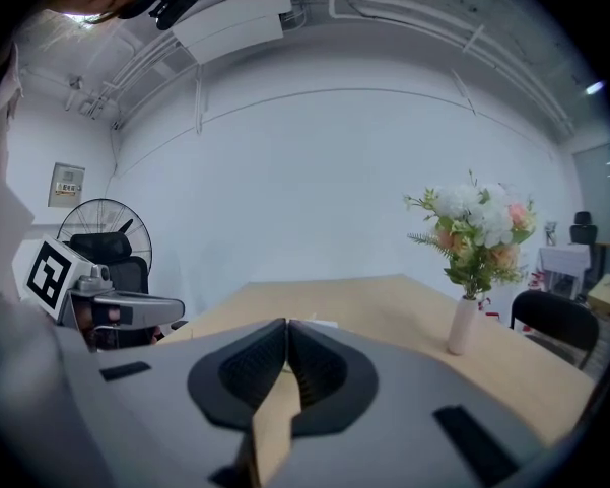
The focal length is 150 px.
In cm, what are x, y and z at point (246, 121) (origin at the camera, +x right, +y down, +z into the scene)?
(-42.4, -92.5, 92.0)

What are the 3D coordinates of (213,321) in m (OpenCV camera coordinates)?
(-0.316, 0.271, 0.448)

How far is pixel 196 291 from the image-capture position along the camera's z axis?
102.7 centimetres

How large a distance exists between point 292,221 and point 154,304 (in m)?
0.838

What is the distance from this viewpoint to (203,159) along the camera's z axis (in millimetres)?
966

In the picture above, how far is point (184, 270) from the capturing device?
1031 mm

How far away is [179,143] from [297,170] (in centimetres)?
118.0

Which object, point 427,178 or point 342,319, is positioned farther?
point 427,178

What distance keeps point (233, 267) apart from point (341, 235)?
73.7 cm

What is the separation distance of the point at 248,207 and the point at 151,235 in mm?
1091

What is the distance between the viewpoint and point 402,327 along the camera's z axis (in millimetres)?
357

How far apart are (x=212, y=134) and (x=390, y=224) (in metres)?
1.458

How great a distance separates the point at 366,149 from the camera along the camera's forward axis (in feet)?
2.814

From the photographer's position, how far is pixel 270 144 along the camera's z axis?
0.913 m

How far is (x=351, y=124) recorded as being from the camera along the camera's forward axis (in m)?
0.857

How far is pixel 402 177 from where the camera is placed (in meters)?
0.843

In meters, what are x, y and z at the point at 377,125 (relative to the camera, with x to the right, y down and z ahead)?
(0.495, -0.793, 0.840)

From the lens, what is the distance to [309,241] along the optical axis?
92.0cm

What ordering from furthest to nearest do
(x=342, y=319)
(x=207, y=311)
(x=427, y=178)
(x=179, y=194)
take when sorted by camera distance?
(x=179, y=194), (x=427, y=178), (x=207, y=311), (x=342, y=319)

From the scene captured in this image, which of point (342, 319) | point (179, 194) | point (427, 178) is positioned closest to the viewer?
point (342, 319)

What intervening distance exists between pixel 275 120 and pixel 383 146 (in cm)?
75.0

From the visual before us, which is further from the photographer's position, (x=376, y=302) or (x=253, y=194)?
(x=253, y=194)

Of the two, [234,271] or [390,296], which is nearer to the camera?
[390,296]
